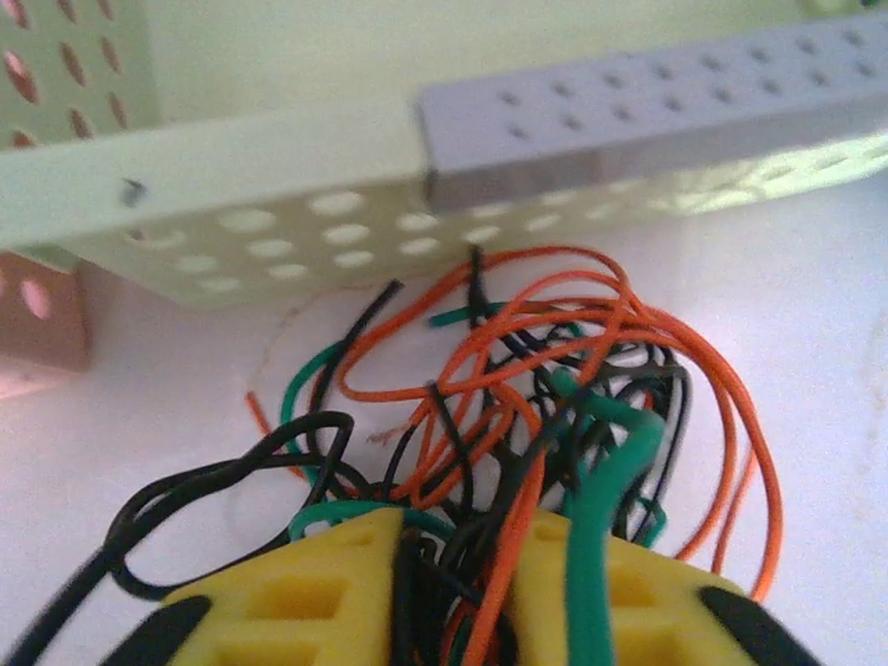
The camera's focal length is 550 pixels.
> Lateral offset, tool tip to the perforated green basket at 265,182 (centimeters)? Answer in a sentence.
The lateral shift required before the jaws line up with the perforated green basket at 265,182 is 2.0 centimeters left.
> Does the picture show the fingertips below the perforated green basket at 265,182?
Yes.
